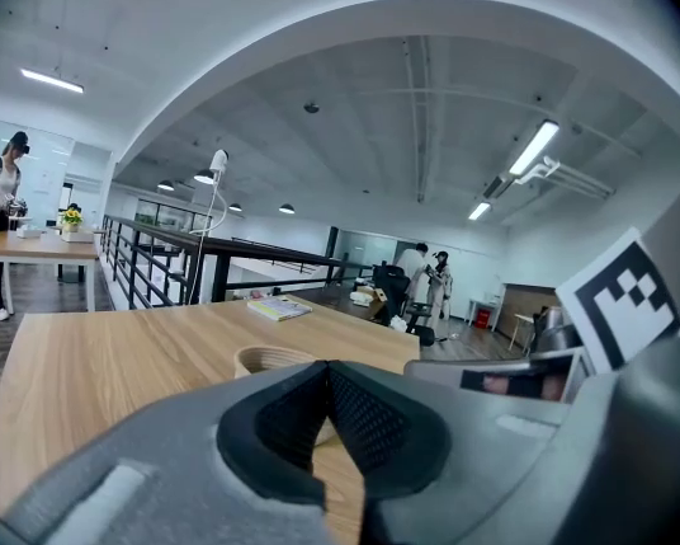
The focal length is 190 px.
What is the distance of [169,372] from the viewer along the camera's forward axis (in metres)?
0.27

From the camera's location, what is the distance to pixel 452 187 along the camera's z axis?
161.48 inches

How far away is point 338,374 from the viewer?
0.10 meters

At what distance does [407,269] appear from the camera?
2828 millimetres

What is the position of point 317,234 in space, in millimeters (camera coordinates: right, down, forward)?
(-615, -1064, 5247)

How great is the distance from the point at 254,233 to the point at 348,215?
2944 mm

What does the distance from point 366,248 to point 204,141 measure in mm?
4946

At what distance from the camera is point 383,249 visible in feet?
17.12

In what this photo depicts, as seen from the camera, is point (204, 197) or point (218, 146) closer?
point (218, 146)

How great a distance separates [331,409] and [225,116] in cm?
453.2

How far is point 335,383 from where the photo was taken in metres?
0.10

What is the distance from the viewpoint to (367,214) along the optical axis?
5.26 meters

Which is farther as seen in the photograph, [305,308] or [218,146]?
[218,146]

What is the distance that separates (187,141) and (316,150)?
3211 millimetres

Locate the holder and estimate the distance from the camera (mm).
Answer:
(267,360), 354 mm

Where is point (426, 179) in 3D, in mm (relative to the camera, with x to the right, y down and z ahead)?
(2061, -2165, 4068)

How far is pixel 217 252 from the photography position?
809 mm

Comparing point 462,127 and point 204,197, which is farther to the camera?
point 204,197
